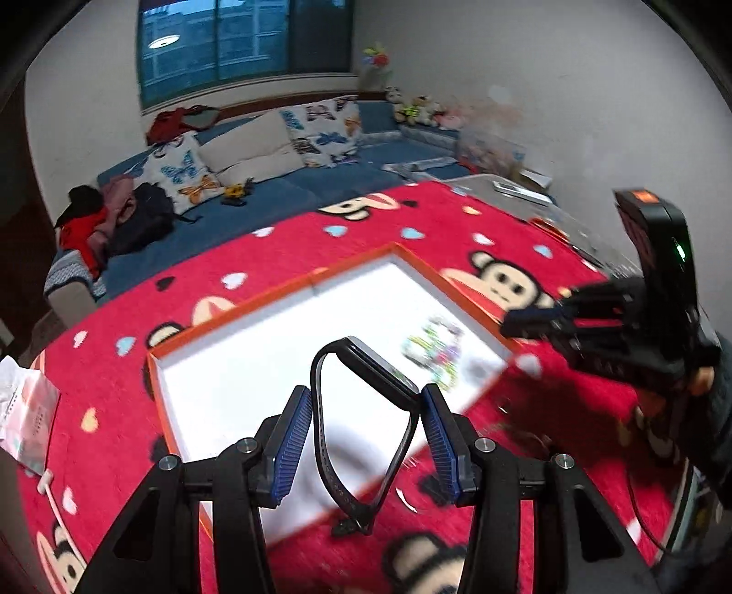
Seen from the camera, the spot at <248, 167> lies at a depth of 53 in.
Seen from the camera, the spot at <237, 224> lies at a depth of 41 in.
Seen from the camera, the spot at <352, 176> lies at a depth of 56 in.
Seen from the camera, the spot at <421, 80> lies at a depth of 66 in.
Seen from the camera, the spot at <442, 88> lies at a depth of 63 in.
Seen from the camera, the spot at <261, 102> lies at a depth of 59 in.
